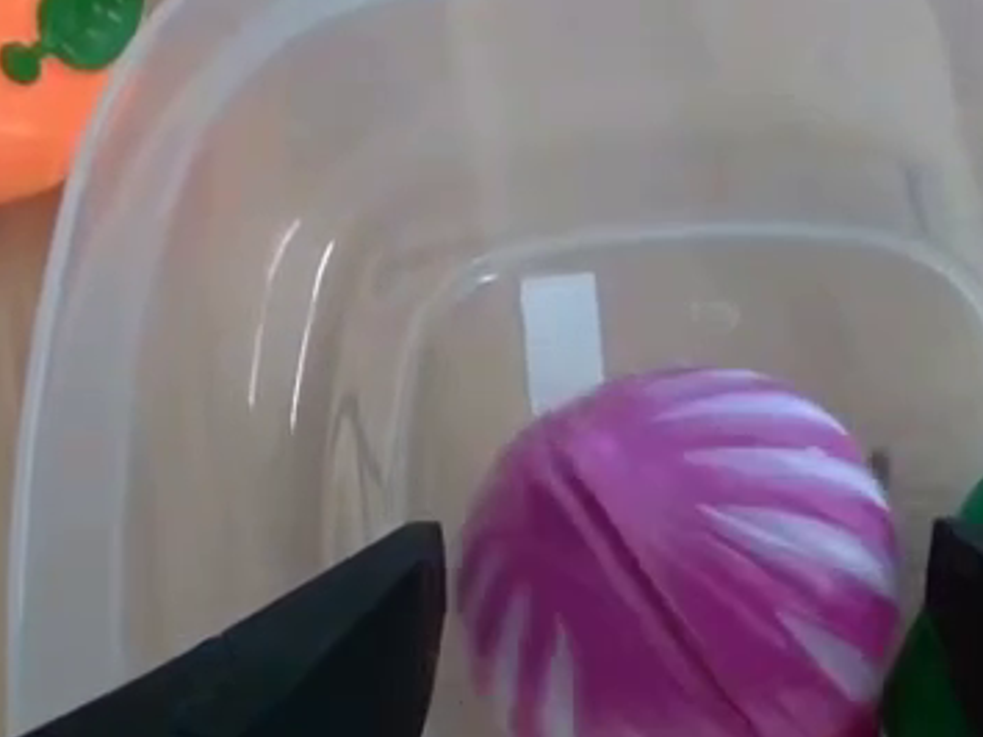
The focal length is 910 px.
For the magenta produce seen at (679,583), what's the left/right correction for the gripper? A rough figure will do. 5 millimeters to the left or so.
